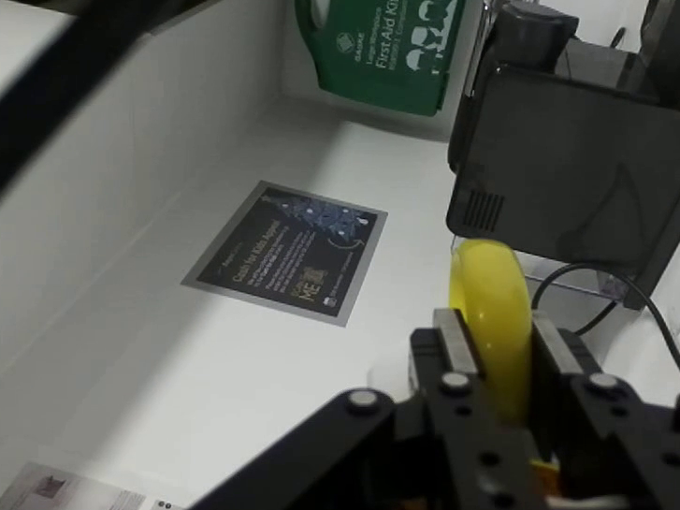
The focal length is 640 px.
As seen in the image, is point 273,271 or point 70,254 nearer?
point 70,254

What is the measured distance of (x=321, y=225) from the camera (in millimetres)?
1026

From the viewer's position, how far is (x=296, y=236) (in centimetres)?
99.2

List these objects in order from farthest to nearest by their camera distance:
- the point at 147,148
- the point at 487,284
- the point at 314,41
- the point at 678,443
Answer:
1. the point at 314,41
2. the point at 147,148
3. the point at 487,284
4. the point at 678,443

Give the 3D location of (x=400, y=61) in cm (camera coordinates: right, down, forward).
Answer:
(11.8, -37.1, 123.8)

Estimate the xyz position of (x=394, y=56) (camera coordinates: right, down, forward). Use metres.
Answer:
(0.105, -0.379, 1.237)

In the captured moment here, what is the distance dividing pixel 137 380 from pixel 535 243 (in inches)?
18.16

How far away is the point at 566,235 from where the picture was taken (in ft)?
2.211

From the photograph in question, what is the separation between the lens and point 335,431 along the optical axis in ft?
0.364

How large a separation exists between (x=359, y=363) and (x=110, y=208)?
0.369m

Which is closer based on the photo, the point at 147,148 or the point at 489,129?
the point at 489,129

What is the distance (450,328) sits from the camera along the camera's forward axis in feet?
0.512

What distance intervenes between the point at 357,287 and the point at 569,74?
41.5cm

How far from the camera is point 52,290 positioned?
741 millimetres

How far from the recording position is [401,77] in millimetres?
1258

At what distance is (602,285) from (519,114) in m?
0.228

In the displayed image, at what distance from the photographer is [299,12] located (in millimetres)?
1267

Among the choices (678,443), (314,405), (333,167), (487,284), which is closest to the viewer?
(678,443)

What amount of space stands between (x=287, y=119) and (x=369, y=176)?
0.833ft

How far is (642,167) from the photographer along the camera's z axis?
2.039 feet

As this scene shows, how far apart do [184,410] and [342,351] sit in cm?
20.7

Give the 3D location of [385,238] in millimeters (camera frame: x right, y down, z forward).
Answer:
(74, -27, 1023)

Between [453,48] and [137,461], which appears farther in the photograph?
[453,48]
